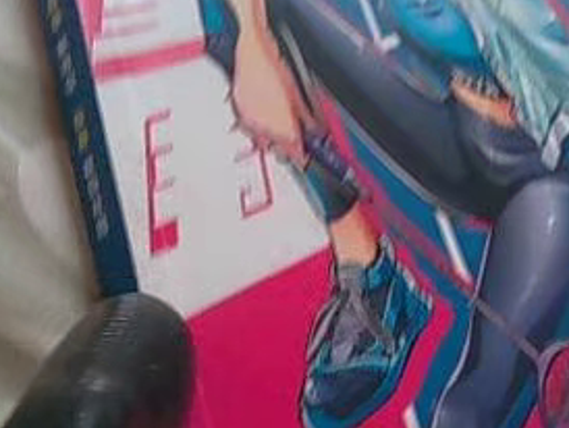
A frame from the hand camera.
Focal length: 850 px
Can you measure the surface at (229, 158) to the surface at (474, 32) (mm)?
85mm.
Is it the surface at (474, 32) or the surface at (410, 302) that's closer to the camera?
The surface at (410, 302).
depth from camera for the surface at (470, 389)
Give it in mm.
150mm.
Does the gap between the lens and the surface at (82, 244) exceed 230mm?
No.
